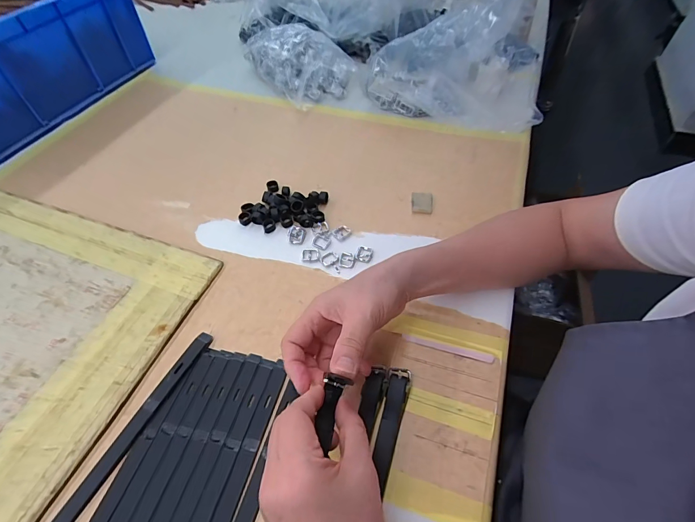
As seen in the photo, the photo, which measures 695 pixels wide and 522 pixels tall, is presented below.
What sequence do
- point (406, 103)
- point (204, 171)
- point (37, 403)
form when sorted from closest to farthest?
point (37, 403), point (204, 171), point (406, 103)

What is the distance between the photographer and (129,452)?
0.317 metres

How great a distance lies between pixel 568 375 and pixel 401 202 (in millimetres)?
304

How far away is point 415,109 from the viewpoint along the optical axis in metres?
0.633

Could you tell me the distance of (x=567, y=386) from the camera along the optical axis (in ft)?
0.894

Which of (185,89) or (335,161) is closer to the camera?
(335,161)

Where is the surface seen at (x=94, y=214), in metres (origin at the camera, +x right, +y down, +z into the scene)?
(-0.370, -0.068, 0.514)

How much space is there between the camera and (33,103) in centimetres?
61.2

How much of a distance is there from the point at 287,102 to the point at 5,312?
0.541m

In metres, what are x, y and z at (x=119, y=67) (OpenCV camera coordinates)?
(-0.474, -0.402, 0.730)

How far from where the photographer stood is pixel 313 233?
1.543ft

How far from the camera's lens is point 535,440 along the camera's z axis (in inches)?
10.98

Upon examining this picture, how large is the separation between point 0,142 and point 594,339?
87.3 centimetres

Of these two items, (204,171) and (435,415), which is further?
(204,171)

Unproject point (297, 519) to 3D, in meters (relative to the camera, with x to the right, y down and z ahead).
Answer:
(-0.029, 0.148, 0.202)

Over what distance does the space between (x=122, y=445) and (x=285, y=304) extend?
19.8cm

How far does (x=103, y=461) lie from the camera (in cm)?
31.2

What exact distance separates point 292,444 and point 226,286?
249 millimetres

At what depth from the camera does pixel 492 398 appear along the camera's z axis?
1.083 feet

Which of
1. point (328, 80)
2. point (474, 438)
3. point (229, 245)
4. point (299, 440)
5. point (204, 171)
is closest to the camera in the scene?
point (299, 440)

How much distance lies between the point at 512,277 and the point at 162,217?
0.468 metres

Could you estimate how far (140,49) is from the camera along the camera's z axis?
75.9 centimetres

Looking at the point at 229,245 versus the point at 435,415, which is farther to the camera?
the point at 229,245
